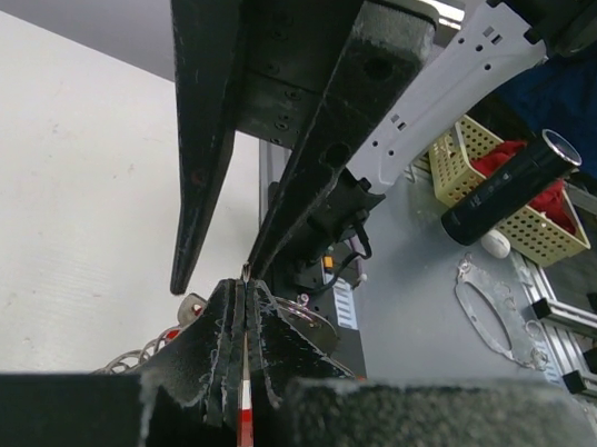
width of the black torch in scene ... 67 millimeters.
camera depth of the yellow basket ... 860 millimeters.
